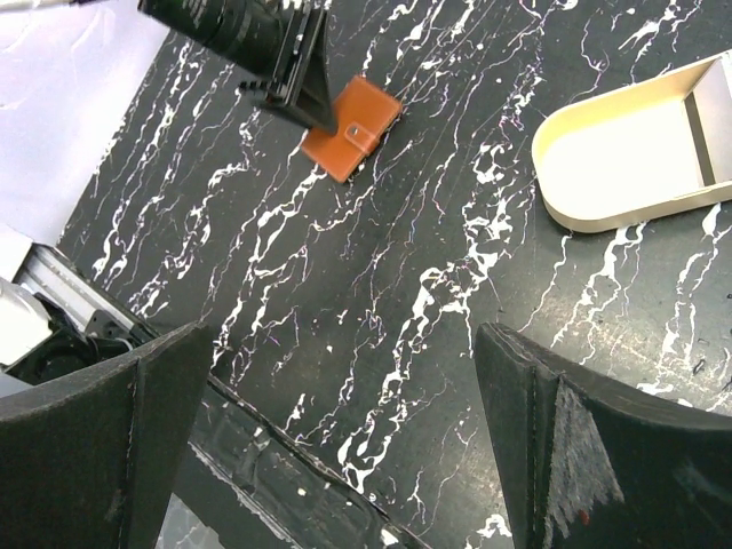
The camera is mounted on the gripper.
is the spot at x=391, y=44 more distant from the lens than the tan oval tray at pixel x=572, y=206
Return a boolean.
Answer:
true
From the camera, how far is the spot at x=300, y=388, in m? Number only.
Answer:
0.456
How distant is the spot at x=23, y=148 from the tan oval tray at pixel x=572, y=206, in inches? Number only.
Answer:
28.6
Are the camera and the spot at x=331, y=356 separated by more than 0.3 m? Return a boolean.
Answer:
true
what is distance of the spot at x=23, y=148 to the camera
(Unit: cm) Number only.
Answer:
63.8
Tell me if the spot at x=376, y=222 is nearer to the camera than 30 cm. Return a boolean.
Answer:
false
